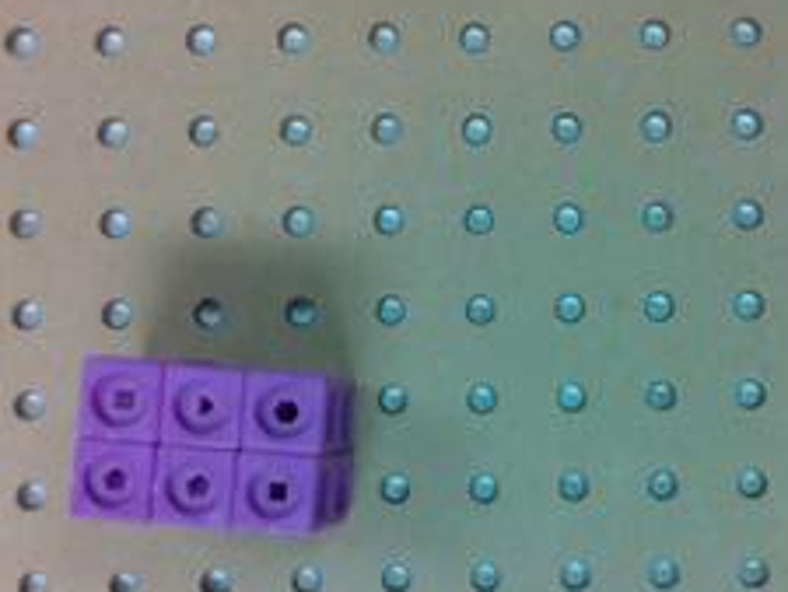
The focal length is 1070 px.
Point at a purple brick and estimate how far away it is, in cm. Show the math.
Position in the image: (113, 485)
Edges: (76, 476), (149, 484)
Apparent size = √((149 - 76)² + (484 - 476)²) = 73 px
True size ≈ 1.8 cm
Distance = focal length × true size / apparent size = 1070 × 1.8 / 73 = 26.4 cm
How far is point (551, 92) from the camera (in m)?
0.303
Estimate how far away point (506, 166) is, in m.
0.304
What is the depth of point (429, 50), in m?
0.303
